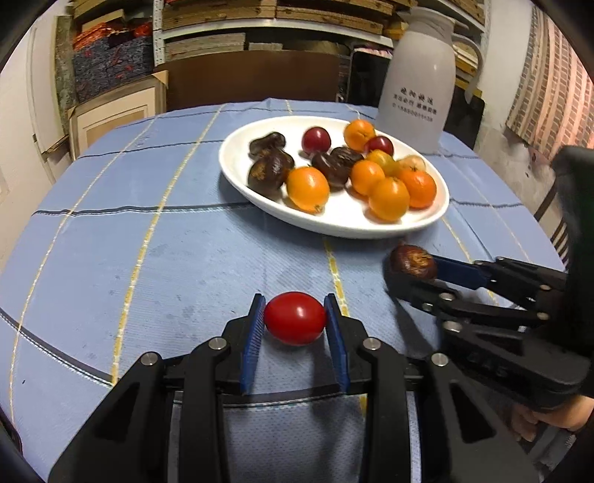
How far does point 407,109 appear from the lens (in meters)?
0.31

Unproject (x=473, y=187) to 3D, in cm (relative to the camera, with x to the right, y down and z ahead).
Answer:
(32.0, -10.2, 30.3)

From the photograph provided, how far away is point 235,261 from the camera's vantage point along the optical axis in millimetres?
167

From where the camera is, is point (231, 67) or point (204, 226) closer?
point (204, 226)

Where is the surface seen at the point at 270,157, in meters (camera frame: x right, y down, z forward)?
(-0.020, -0.074, 0.183)

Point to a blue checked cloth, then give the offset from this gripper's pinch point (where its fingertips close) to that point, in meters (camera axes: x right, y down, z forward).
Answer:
(167, 241), offset (-0.108, -0.037, 0.044)

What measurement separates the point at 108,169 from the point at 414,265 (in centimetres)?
41.3

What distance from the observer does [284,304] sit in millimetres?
107

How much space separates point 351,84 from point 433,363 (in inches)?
46.85

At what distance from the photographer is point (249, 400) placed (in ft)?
0.34

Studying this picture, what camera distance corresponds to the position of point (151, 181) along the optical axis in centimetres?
23.5

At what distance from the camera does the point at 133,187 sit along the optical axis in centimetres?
22.5

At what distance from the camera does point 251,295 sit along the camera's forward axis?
149mm

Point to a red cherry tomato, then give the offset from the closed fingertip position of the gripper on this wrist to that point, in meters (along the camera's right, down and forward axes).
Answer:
(294, 317), offset (0.001, -0.001, -0.028)

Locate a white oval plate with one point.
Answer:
(260, 193)

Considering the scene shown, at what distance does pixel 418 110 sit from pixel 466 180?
5.96 inches

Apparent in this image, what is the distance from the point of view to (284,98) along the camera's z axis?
93.3cm

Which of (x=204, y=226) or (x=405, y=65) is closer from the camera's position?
(x=204, y=226)

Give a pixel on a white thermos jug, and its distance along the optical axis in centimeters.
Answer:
[417, 81], 27.0 centimeters

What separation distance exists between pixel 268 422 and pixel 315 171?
184mm

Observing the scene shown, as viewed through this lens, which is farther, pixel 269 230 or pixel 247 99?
pixel 247 99
